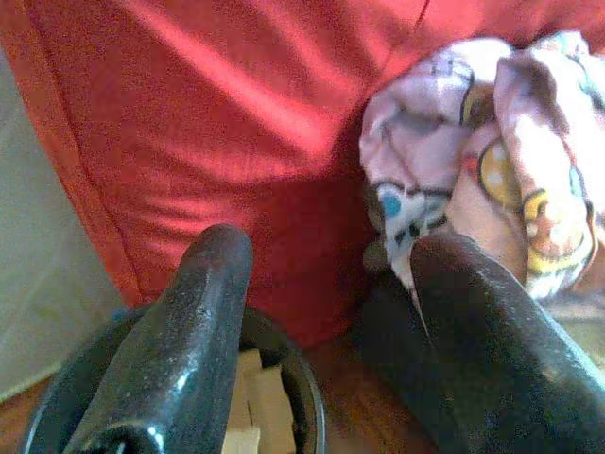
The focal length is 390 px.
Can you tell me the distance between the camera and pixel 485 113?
0.390 m

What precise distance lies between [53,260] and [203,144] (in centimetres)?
35.5

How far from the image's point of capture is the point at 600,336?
1.129 ft

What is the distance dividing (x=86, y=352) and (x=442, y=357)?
463 millimetres

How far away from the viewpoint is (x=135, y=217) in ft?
1.183

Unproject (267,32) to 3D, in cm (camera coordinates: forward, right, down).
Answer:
(23.9, -2.2, -12.2)

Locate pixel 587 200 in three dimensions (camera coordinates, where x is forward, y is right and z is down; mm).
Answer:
(318, 242, -21)

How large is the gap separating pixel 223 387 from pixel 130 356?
0.061 feet

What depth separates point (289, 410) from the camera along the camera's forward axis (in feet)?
1.598

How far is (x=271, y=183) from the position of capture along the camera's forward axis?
1.291ft

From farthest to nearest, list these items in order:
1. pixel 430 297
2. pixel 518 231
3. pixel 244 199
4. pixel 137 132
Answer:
pixel 244 199
pixel 518 231
pixel 137 132
pixel 430 297

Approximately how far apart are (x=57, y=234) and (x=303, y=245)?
0.320 metres

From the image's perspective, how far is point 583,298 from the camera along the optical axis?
1.107 ft

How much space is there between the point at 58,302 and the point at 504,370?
0.657 m

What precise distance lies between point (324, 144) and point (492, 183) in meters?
0.167

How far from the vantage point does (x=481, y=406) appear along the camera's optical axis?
0.069m

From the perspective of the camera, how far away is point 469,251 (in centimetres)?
8.4

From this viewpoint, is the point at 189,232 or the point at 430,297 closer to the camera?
the point at 430,297

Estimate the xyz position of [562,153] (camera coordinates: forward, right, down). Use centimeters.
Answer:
(33.0, 22.9, -6.4)

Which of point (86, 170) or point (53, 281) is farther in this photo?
point (53, 281)

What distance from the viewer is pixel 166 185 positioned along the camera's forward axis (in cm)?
33.1

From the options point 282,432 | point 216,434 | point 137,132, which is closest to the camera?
point 216,434

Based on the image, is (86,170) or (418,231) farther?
(418,231)
